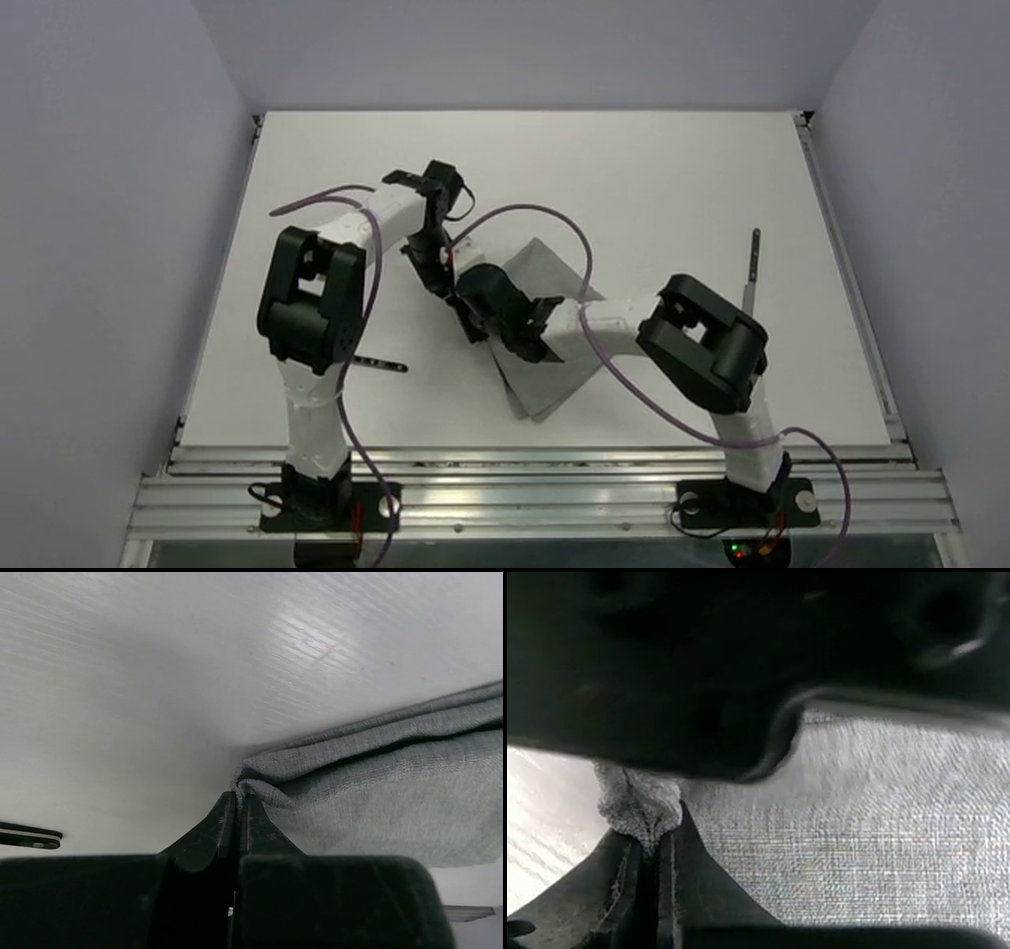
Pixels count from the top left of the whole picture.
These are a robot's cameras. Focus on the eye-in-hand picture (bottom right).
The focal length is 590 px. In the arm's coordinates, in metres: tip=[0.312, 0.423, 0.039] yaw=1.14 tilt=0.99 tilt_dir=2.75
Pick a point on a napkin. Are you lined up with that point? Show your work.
Napkin: pixel (944, 828)
Spot straight below the gripper: (658, 817)
Error right in the image ≈ 0.072 m
Error up in the image ≈ -0.004 m
Image right, in the arm's axes = (cos(yaw), sin(yaw)) = (cos(1.14), sin(1.14)) = (0.418, 0.909)
Image up, in the arm's axes = (-sin(yaw), cos(yaw)) = (-0.909, 0.418)
Move = error right * image right + error up * image up = 0.072 * (0.418, 0.909) + (-0.004) * (-0.909, 0.418) = (0.034, 0.064) m
New position = tip + move = (0.312, 0.423) + (0.034, 0.064) = (0.346, 0.487) m
Length of the move = sqrt(0.034^2 + 0.064^2) = 0.072 m
Lined up (within 0.02 m)? 0.072 >= 0.02, so no
